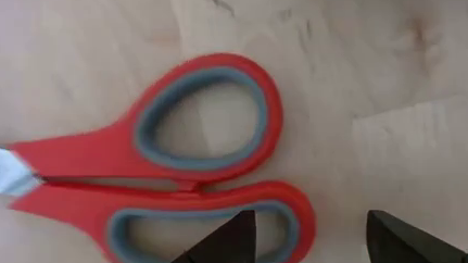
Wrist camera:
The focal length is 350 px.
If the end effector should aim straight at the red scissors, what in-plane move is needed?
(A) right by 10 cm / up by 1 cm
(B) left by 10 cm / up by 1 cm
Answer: B
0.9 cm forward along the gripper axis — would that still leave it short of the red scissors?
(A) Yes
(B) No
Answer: A
